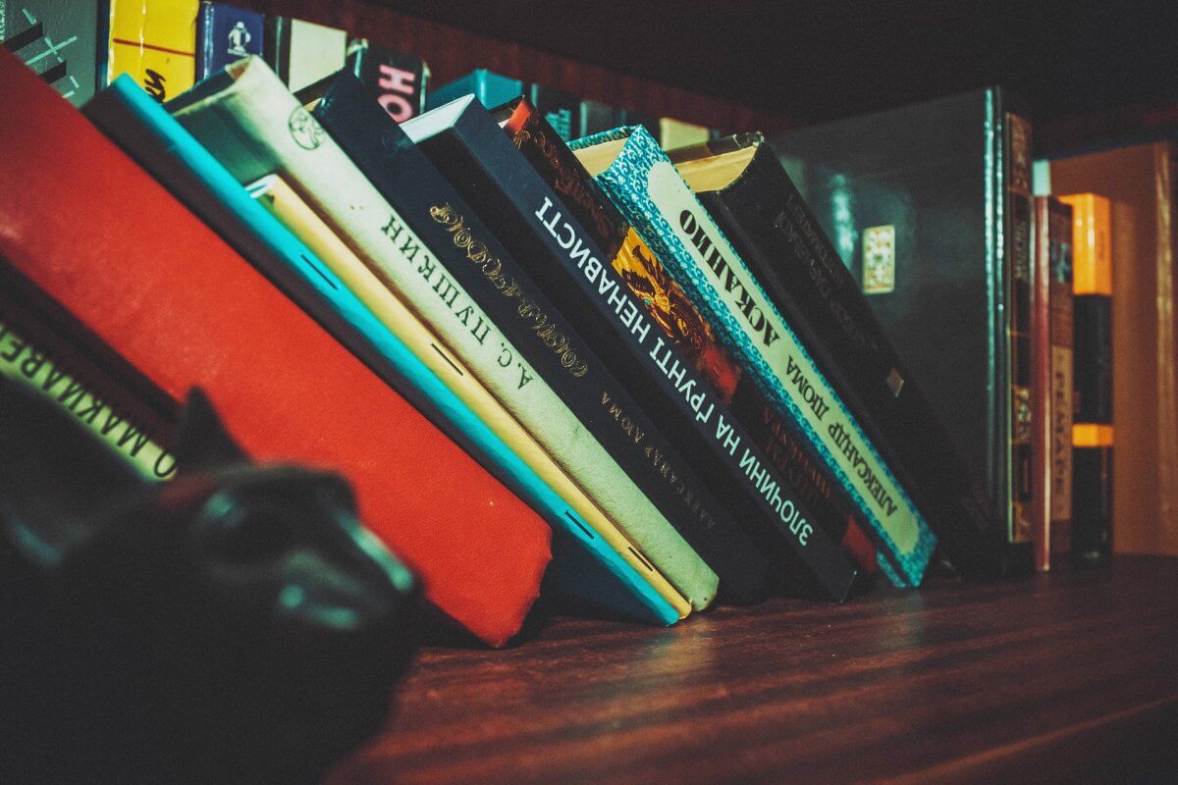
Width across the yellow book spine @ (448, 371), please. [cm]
approximately 0.7 cm
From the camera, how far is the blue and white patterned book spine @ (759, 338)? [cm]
approximately 40.8 cm
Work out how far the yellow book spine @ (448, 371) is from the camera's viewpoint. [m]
approximately 0.337 m
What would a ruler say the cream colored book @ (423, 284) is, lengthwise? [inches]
approximately 8.0 in
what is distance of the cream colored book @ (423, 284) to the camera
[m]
approximately 0.334 m
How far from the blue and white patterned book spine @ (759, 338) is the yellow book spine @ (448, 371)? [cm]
approximately 12.3 cm
